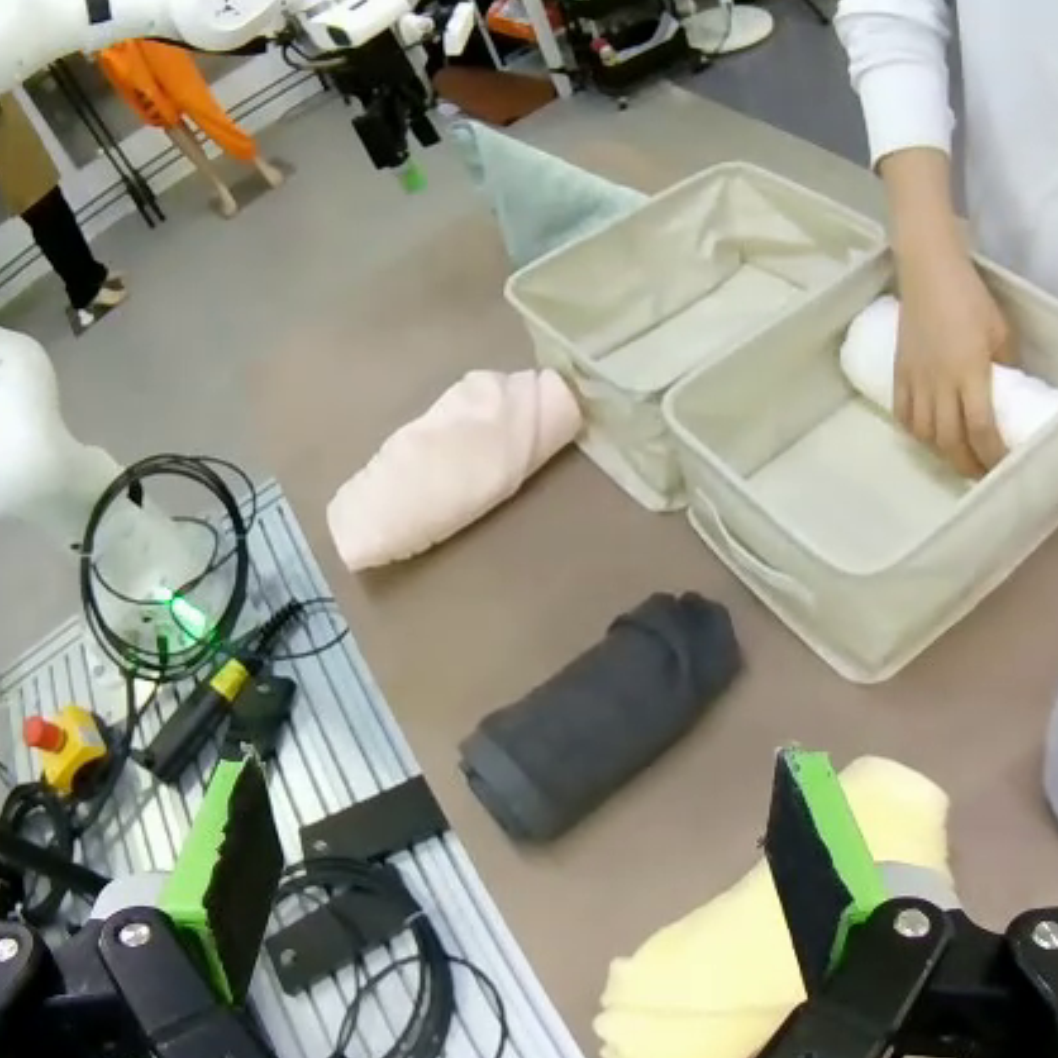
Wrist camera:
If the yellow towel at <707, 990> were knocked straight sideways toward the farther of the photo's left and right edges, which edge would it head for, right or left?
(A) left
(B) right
A
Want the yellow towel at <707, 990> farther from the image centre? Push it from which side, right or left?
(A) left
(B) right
A
